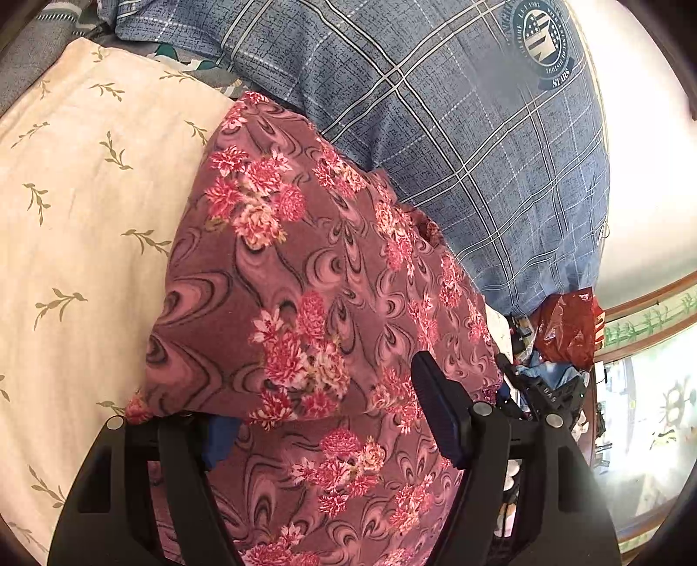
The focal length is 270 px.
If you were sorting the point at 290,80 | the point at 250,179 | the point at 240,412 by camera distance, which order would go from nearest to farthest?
the point at 240,412
the point at 250,179
the point at 290,80

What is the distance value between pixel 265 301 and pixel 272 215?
0.04m

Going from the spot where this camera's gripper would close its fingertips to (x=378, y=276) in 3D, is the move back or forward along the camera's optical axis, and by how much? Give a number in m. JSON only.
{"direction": "forward", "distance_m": 0.050}

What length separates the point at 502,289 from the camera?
50.7 cm

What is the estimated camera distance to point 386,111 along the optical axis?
0.23 m

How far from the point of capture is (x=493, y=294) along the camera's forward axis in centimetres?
51.9

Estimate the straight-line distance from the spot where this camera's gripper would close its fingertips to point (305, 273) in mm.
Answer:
44

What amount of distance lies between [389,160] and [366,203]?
4.71 inches

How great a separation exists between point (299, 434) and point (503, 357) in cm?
31.6

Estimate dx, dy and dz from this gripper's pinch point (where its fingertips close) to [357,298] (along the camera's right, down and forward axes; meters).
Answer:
(0.012, -0.027, 0.024)

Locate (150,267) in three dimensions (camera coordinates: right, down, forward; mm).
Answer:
(-81, -8, 97)

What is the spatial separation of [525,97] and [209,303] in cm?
39.9

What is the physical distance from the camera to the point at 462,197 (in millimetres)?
327

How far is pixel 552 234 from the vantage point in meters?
0.40

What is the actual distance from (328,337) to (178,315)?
0.07 meters

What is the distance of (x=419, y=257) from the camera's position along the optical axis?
24.0 centimetres

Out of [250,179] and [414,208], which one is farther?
[414,208]

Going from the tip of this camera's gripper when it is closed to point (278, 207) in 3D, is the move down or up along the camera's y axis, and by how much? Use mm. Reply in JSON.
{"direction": "up", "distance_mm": 73}

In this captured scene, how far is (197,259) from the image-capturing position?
0.304 feet

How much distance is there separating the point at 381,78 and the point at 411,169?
119mm

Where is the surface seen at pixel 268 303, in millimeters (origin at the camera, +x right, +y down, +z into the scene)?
(-27, 7, 104)

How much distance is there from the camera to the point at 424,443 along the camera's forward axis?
18.4cm

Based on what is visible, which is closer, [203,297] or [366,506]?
[203,297]

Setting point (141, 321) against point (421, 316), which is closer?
point (141, 321)

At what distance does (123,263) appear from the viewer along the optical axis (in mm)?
87

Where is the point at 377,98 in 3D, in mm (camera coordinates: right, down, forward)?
(41, -187, 218)

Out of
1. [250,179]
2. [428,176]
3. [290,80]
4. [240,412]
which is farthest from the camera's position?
[428,176]
